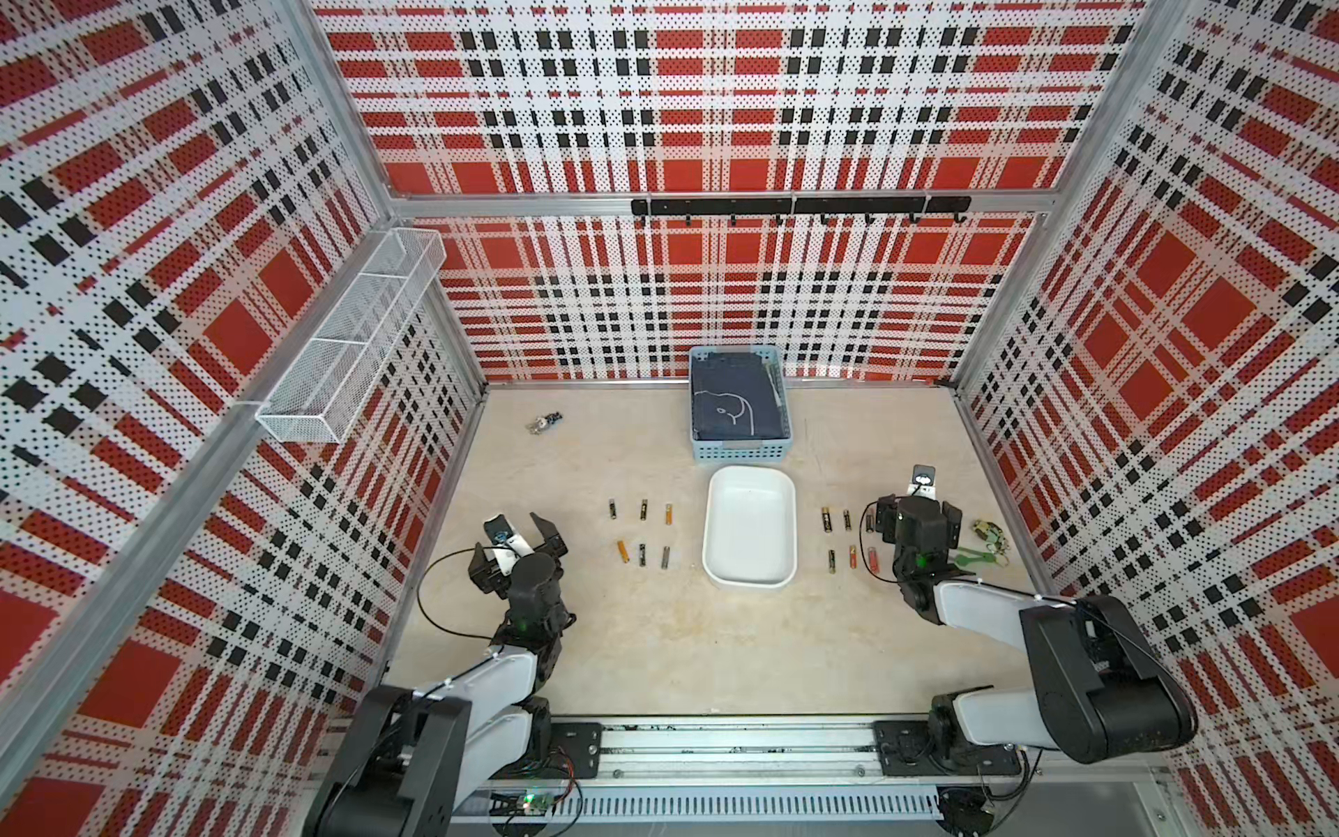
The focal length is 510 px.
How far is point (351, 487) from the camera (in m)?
0.832
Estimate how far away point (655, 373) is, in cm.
128.2
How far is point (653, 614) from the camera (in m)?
0.882
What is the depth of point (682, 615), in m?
0.884
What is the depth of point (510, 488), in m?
1.051
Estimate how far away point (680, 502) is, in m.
1.020
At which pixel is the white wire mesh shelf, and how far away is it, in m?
(325, 390), 0.707 m
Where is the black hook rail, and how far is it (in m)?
(916, 204), 0.901 m
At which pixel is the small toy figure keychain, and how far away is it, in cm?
(535, 427), 113.0 cm
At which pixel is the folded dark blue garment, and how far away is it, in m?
(736, 395), 1.097 m
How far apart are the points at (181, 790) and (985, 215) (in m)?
1.412
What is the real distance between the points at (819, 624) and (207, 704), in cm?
82.1
